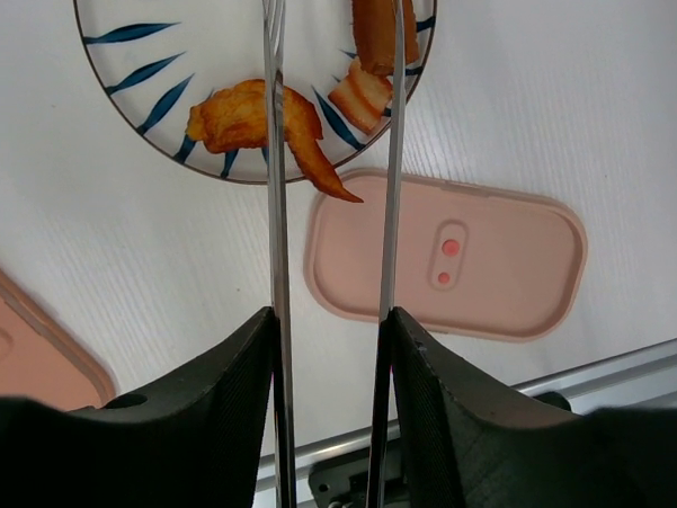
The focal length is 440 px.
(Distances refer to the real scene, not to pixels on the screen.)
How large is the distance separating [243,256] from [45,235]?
131 millimetres

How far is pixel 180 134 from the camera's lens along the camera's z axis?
0.27 meters

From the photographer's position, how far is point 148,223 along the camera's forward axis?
28.9 centimetres

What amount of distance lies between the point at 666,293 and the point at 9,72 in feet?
1.50

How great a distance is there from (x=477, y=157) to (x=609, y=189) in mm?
94

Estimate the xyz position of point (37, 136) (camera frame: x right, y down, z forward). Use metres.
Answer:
(-0.188, -0.073, 0.274)

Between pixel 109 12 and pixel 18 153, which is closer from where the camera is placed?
pixel 109 12

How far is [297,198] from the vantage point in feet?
0.94

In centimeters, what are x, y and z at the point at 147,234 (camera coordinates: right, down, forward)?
(-12.6, -1.3, 29.0)

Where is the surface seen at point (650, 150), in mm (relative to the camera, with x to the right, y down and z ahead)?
(206, -68, 286)

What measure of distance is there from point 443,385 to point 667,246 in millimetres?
304

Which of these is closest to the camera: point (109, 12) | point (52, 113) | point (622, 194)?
point (109, 12)

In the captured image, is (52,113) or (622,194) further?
(622,194)

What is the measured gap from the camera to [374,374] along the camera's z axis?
31.9 centimetres

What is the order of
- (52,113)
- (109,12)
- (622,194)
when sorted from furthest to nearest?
(622,194)
(52,113)
(109,12)

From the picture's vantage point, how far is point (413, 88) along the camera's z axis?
25.6 centimetres

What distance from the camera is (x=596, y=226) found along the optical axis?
29.7 cm

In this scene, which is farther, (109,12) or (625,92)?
(625,92)

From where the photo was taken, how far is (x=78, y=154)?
0.28 m

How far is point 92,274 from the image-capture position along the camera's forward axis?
296mm

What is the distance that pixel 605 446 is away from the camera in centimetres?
3.4

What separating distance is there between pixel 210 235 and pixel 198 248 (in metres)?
0.01

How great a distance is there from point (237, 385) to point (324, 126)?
0.690 feet
